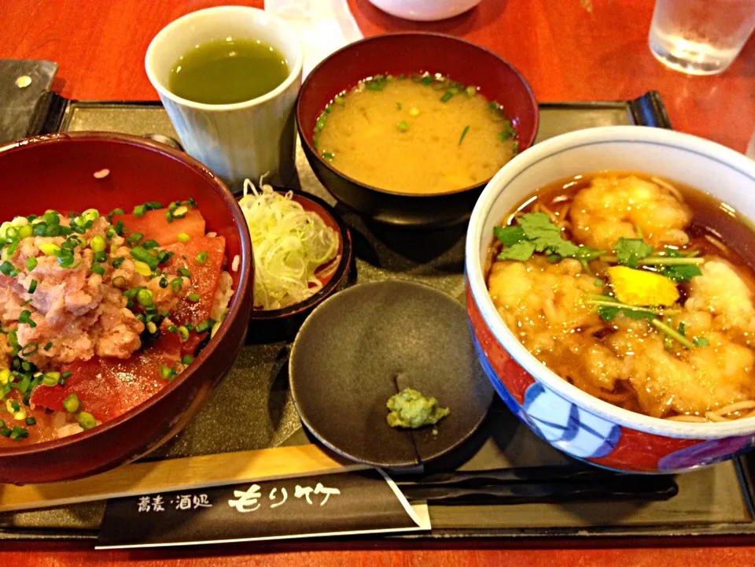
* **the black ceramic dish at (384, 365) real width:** 0.09 m
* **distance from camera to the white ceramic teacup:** 0.41 m
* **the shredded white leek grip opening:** 0.04 m
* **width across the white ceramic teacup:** 0.07 m
